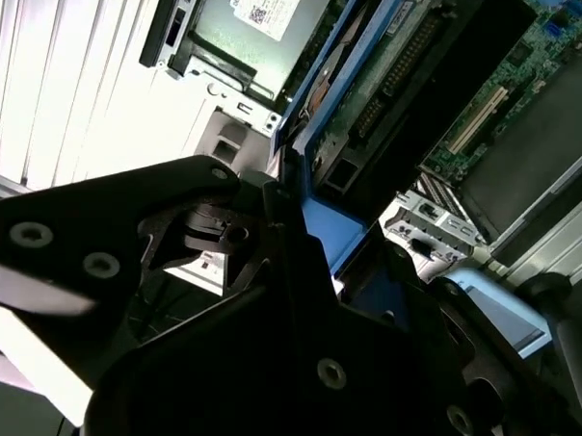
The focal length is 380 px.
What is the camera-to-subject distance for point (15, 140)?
1.624ft

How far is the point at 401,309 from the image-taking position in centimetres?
9.8

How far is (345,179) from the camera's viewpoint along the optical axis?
13.1 centimetres

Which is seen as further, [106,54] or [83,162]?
[83,162]

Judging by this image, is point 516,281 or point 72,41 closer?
point 72,41

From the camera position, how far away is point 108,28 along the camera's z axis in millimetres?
419

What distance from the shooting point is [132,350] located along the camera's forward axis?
64 mm

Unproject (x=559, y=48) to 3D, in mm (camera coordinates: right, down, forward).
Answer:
(282, -178, 391)

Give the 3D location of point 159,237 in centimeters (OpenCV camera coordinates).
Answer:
(-3.3, 0.5, 9.5)

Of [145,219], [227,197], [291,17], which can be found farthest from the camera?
[291,17]

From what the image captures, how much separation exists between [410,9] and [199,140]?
1.275 ft

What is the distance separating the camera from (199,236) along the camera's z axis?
4.23 inches

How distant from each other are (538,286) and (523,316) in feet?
0.162

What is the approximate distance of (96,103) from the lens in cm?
46.3

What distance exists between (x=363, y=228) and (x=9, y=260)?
10.1cm

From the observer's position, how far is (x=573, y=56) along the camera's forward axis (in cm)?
39.0

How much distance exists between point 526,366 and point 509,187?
31.7 cm
